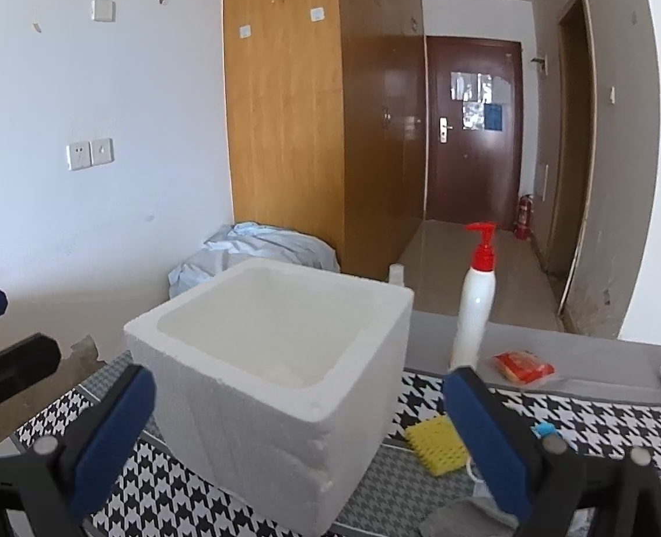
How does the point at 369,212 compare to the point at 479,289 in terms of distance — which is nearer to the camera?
the point at 479,289

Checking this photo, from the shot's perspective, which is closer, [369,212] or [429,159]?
[369,212]

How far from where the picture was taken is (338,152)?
1423 mm

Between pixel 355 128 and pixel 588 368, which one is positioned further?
pixel 355 128

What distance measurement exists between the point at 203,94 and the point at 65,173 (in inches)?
29.36

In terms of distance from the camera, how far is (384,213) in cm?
218.7

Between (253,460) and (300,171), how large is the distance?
4.656ft

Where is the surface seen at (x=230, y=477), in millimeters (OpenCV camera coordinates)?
(-77, 169, 246)

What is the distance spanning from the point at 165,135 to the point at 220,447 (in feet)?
4.345

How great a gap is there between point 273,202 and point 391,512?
1503 mm

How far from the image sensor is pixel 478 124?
3290 mm

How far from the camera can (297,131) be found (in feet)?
4.766

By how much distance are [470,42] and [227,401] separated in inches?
156.66

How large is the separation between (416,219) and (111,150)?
9.476ft

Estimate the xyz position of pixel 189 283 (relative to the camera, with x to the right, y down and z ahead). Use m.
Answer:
(-0.537, 0.058, 1.297)

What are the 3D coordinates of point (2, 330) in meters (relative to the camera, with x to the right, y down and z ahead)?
(-0.976, 0.191, 0.719)

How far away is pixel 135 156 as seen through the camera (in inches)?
44.17

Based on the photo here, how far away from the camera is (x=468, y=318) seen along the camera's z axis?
0.386 m

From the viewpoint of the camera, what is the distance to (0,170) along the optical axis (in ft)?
2.139

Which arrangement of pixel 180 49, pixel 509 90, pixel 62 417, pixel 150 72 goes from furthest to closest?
pixel 509 90, pixel 180 49, pixel 150 72, pixel 62 417

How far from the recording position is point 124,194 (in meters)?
1.110

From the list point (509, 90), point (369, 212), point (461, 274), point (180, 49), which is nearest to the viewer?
point (180, 49)

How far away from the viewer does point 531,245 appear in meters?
3.131
